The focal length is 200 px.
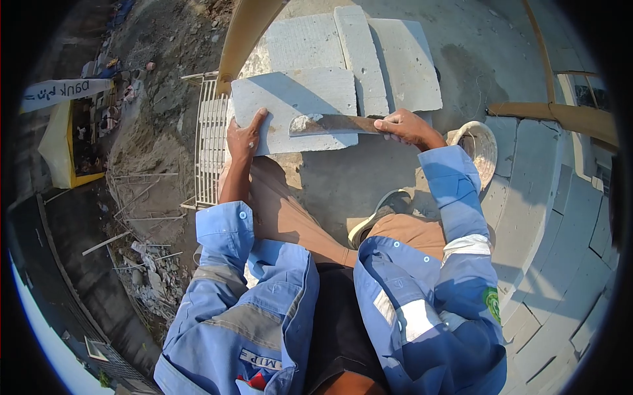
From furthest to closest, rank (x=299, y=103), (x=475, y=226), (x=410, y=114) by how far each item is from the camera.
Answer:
(x=299, y=103)
(x=410, y=114)
(x=475, y=226)

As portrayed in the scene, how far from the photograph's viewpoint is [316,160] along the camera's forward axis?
677mm

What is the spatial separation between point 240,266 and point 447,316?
35.4 centimetres

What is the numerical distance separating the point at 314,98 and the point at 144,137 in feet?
16.188

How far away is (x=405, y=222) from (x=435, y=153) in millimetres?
285

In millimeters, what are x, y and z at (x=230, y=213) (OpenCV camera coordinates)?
(-160, 22, 358)

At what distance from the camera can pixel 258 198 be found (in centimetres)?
47.8

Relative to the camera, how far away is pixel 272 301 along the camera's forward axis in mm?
245

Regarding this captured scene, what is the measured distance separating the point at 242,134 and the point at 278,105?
0.338 feet

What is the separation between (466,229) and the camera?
28.1cm

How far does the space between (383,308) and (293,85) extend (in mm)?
457

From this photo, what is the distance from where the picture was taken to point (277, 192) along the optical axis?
19.64 inches

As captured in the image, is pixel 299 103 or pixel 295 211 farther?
pixel 295 211

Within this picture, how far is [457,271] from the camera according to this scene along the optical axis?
0.244 meters

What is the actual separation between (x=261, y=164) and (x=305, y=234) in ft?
0.705

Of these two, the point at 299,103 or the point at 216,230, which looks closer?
the point at 216,230

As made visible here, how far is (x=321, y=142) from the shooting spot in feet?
1.477

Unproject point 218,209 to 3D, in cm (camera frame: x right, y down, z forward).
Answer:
(-18.9, 1.6, 36.1)

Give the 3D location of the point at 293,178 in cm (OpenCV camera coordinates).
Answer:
(-7.6, -8.0, 70.3)

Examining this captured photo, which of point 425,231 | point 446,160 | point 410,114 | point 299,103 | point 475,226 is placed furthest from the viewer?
point 425,231

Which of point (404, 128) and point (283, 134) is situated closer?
point (404, 128)

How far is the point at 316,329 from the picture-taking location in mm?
226

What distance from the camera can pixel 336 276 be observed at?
37.6cm
